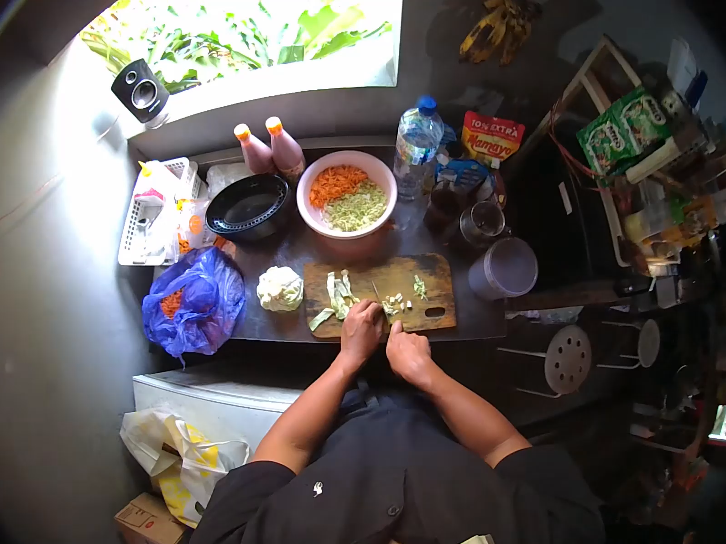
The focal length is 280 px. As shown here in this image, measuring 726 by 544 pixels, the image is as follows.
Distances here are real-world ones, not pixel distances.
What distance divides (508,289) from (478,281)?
4.98 inches

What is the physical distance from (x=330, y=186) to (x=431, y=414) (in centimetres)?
55.8

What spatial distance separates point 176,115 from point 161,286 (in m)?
0.449

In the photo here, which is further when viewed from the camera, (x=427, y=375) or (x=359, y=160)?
(x=359, y=160)

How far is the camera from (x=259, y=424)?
1.726 ft

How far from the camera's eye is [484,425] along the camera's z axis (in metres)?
0.367

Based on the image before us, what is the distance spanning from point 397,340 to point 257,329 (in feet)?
1.129

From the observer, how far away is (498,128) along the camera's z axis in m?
0.500

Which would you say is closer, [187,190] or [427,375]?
[427,375]

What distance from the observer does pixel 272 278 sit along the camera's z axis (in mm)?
607

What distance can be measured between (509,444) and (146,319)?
800mm

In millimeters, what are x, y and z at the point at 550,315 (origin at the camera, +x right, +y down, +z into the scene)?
(820, 185, 1012)

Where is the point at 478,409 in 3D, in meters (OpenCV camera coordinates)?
(0.187, 0.218, 0.383)

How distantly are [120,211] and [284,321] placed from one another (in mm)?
564

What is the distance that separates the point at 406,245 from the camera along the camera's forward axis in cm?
68.7

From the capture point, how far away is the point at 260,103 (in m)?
0.544

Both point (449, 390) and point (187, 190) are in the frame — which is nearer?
point (449, 390)

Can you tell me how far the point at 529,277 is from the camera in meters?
0.519

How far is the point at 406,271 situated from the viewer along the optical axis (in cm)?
65.8

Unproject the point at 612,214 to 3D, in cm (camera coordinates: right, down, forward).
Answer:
(54.3, -12.7, 41.4)

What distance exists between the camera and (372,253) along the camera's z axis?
0.680 meters
